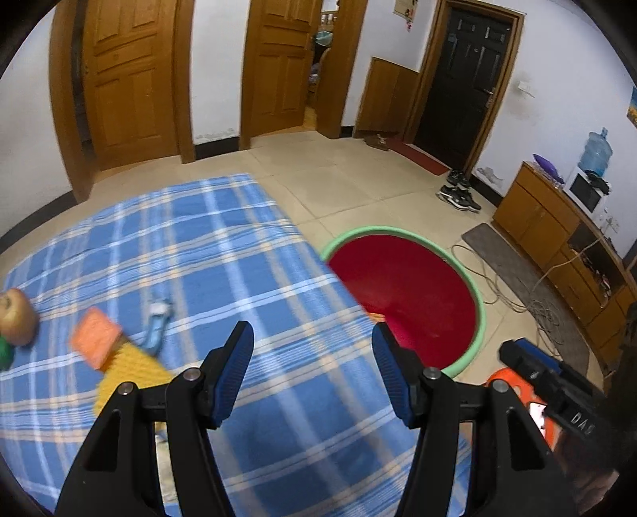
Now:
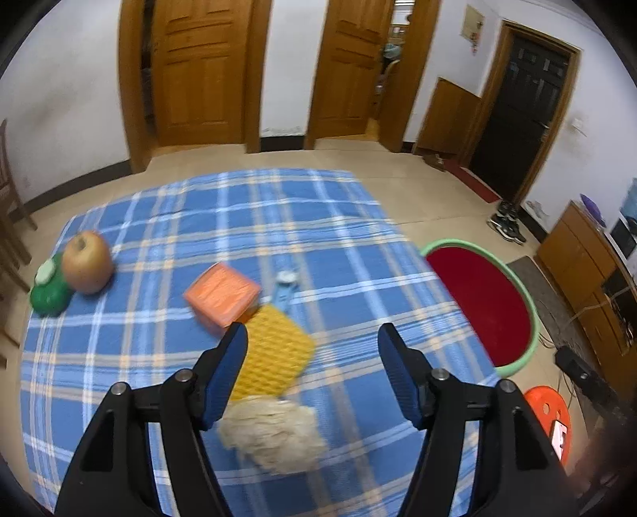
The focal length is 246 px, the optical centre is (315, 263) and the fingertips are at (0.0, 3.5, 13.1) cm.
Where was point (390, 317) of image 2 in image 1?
[270, 338]
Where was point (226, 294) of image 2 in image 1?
[95, 339]
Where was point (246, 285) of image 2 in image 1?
[110, 327]
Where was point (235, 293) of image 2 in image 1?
[102, 336]
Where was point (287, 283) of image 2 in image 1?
[159, 315]
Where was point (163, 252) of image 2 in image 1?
[70, 297]
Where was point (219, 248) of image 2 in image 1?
[110, 286]
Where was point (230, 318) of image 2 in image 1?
[98, 362]
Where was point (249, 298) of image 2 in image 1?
[112, 341]
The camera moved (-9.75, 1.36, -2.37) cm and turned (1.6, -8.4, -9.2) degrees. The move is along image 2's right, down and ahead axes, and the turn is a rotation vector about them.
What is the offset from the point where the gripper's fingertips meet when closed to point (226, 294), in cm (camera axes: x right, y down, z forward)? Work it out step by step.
In image 1: (95, 339)
Lens distortion: too large to triangulate
Depth ~ 18.0 cm
Right of the camera ~ -6.9 cm
Down from the camera ~ 2.4 cm
Offset = (right, down, depth) - fingertips = (-6.9, 2.4, 18.0) - (0.0, 3.5, 13.1) = (-6.9, -1.1, 4.9) cm
Between the fingers? no
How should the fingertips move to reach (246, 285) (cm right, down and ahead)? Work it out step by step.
In image 1: (110, 327)
Lens distortion: too large to triangulate
Depth ~ 18.9 cm
Right of the camera ~ -5.5 cm
Down from the camera ~ 1.8 cm
Offset = (right, down, depth) - fingertips = (-5.5, 1.8, 18.9) - (0.0, 3.5, 13.1) = (-5.5, -1.7, 5.8) cm
Between the fingers? no
